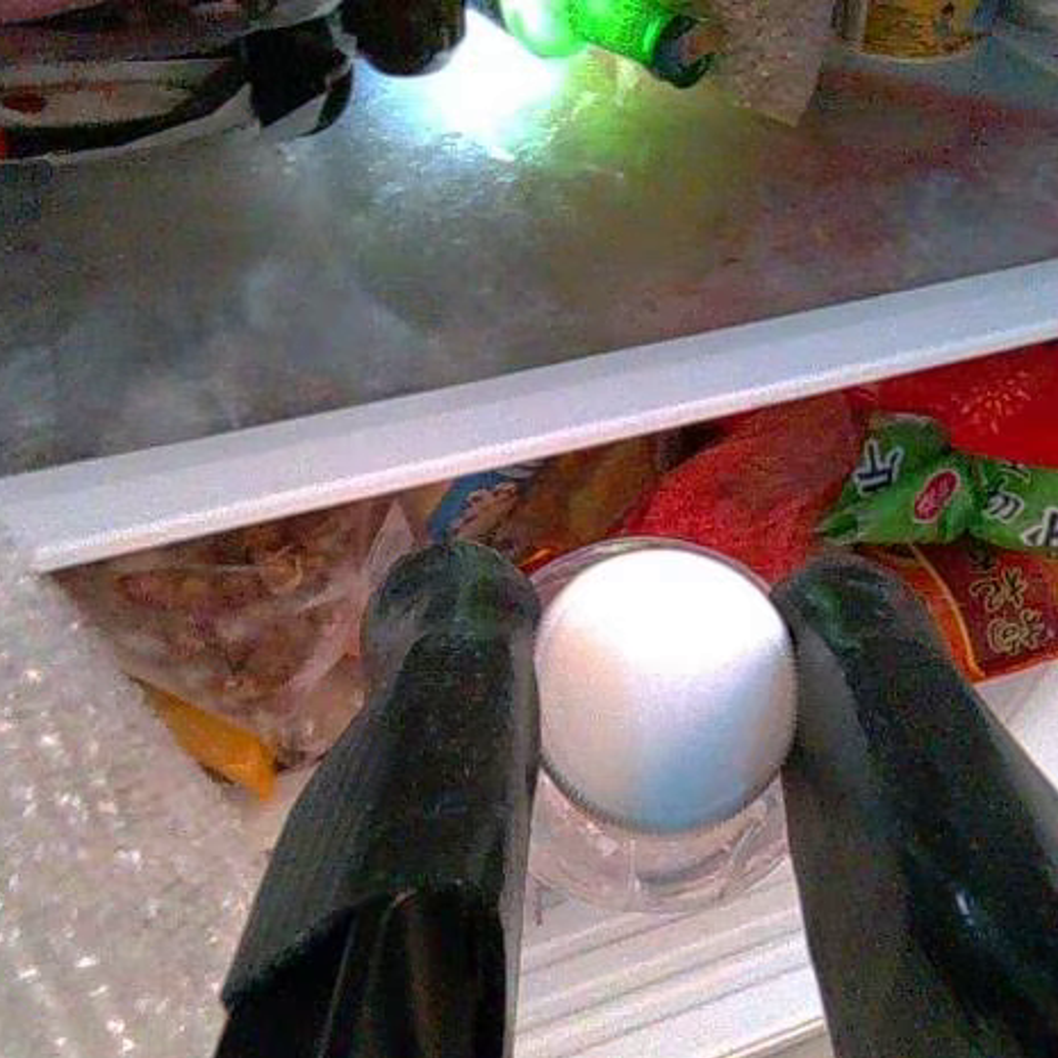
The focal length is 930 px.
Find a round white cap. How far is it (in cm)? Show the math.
Pixel: (665, 658)
Endpoints: (656, 548), (677, 832)
Size in the image = sqrt((677 - 656)**2 + (832 - 548)**2) = 285 px
True size ~ 2.8 cm
Distance from the camera = focal length * true size / size in the image = 930 * 2.8 / 285 = 9.1 cm
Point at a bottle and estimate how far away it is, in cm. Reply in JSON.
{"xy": [670, 44], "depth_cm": 35.6}
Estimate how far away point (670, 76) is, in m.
0.363
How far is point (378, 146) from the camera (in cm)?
34.4
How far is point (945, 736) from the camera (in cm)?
6.8
